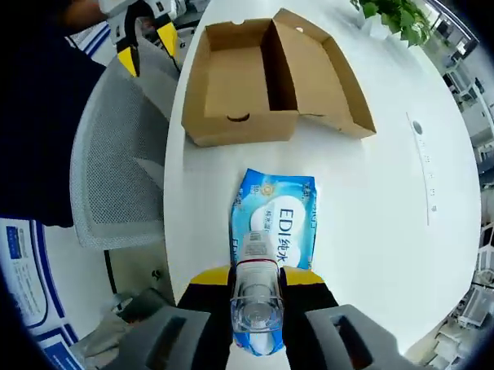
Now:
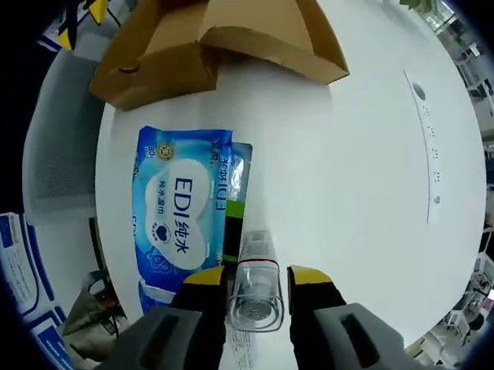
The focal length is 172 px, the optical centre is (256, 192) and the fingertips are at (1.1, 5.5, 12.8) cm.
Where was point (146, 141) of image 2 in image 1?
[251, 181]
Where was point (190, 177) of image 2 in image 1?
[291, 208]
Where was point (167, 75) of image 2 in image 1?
[262, 128]
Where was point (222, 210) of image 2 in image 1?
[313, 229]
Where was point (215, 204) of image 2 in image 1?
[310, 225]
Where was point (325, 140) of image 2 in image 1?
[362, 179]
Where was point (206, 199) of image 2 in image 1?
[302, 222]
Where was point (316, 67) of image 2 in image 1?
[360, 132]
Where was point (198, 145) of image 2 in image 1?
[293, 186]
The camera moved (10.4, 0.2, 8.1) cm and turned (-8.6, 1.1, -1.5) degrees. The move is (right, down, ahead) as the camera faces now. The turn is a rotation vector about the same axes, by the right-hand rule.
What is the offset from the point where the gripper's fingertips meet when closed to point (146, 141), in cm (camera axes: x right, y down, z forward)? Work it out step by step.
Match in image 1: (251, 181)
Lens distortion: too large to triangulate
Depth by eye ≈ 14.5 cm
Right of the camera ≈ -11.4 cm
Down from the camera ≈ -5.3 cm
From the fingertips = (right, down, depth) − fingertips = (-11.4, -5.3, 14.5) − (1.1, 5.5, 12.8) = (-12.5, -10.8, 1.7) cm
Between the fingers? no
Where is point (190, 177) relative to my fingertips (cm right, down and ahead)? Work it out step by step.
Match in image 1: (291, 208)
Lens distortion: small
Corrected for the turn = (291, 208) rotated by (8.6, -1.1, 1.5) degrees = (287, 183)
Disparity in x = 287 − 190 = 97 px
Pixels from centre = 287 − 256 = 31 px
Depth = (focal length × move right − pixels from centre × move ahead) / disparity = (172 × 10.4 − 31 × 8.1) / 97 = (1788.8 − 251.1) / 97 = 1537.7 / 97 = 15.9 cm
Right of the camera ≈ -6.5 cm
Down from the camera ≈ -1.5 cm
From the fingertips = (right, down, depth) − fingertips = (-6.5, -1.5, 15.9) − (1.1, 5.5, 12.8) = (-7.6, -7.0, 3.1) cm
Between the fingers? no
